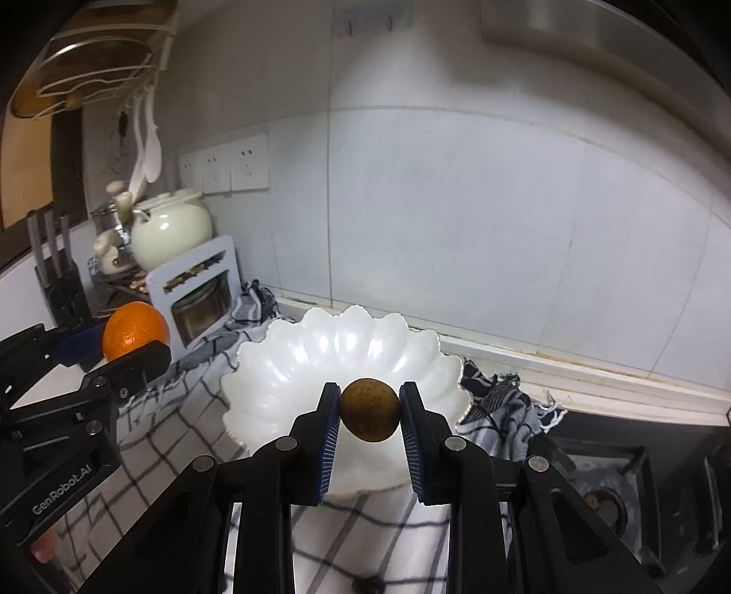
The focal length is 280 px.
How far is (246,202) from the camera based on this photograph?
42.6 cm

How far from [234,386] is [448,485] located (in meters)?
0.296

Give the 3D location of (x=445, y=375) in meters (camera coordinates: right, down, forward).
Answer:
(0.095, 0.077, 0.339)

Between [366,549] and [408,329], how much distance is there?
292 mm

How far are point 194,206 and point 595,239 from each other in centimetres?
59.6

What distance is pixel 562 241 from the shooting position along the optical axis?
11.29 inches

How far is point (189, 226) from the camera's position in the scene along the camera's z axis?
0.371 meters

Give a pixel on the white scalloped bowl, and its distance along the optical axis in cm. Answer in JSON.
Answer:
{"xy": [346, 360], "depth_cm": 40.4}

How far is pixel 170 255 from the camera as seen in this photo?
36.0 centimetres

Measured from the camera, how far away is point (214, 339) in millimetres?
414

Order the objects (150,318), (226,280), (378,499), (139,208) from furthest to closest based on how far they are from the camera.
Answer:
(226,280), (139,208), (378,499), (150,318)

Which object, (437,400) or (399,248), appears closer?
(437,400)

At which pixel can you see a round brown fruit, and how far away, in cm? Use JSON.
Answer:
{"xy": [370, 416], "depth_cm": 10.7}

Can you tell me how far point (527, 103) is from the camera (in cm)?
21.9

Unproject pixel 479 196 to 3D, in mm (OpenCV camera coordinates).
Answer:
(134, -144, 303)

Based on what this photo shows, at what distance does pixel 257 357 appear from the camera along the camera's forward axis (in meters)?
0.348

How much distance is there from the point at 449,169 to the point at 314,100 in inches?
8.37

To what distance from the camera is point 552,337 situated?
35.3 centimetres

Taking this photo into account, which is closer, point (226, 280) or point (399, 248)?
point (399, 248)
